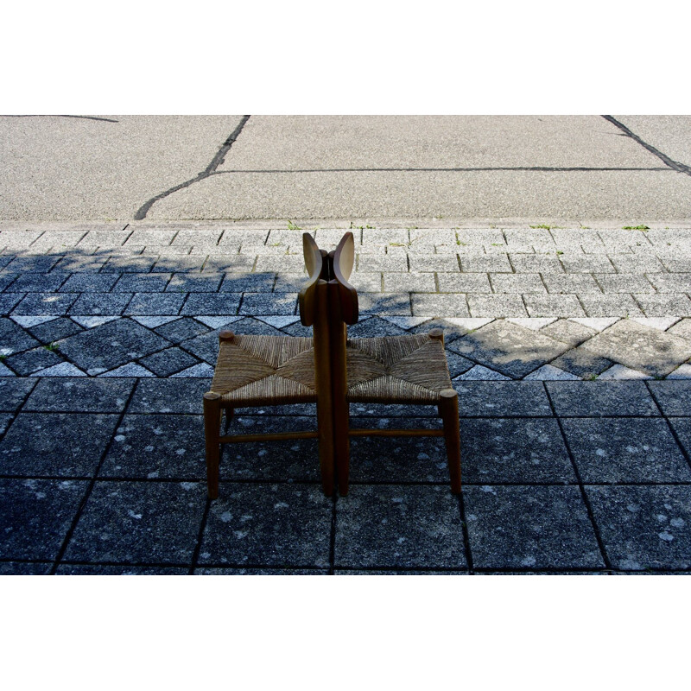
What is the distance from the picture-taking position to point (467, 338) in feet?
14.9

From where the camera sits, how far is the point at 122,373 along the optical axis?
420 cm

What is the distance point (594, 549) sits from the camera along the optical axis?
2943 mm

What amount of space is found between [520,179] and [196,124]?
190 inches

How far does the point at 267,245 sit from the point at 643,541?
3971 millimetres

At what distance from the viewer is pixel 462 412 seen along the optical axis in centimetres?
383

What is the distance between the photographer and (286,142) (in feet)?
29.4

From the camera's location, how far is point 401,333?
183 inches

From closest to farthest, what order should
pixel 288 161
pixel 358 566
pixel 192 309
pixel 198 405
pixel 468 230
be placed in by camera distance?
pixel 358 566 → pixel 198 405 → pixel 192 309 → pixel 468 230 → pixel 288 161

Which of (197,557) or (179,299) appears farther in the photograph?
(179,299)

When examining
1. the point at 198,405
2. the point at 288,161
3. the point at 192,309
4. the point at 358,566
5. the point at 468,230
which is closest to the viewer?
the point at 358,566

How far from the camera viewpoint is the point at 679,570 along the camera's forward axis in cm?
283

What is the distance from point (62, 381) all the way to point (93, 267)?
1.77 meters

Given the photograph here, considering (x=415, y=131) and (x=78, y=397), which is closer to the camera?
(x=78, y=397)

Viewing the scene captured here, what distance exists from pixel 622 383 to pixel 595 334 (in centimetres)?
61

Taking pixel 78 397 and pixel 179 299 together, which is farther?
pixel 179 299

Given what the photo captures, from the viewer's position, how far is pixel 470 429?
369 centimetres

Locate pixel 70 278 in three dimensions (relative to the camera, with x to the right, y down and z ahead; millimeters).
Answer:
(-2173, -529, 5434)

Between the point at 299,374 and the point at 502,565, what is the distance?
1224 millimetres

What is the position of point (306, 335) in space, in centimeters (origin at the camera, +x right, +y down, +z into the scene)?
(-26, -7, 462)

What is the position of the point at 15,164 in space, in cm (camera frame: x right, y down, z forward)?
(-395, -217, 825)

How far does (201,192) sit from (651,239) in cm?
443

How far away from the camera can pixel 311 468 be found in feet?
11.3
